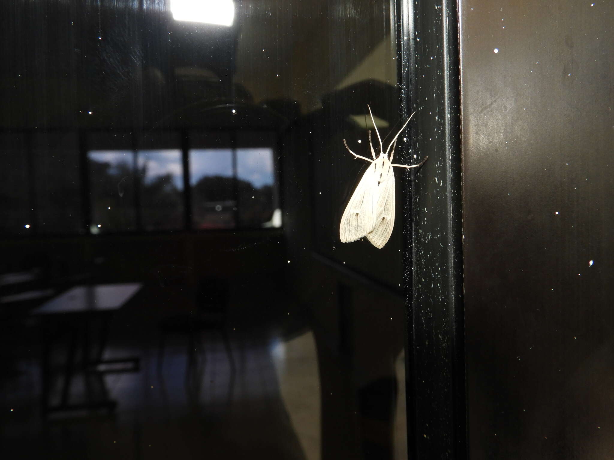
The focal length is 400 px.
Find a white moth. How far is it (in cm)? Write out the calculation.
Position in the image: (373, 196)
Edge pixels: (359, 239), (411, 114)
Apparent span = √((411 - 359)² + (239 - 114)²) = 135 px
Real span ≈ 3.5 cm
Distance = focal length × real span / apparent span = 400 × 3.5 / 135 = 10.4 cm
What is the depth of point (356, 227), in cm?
10.3
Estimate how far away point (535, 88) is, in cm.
10.2
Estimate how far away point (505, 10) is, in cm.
10.0
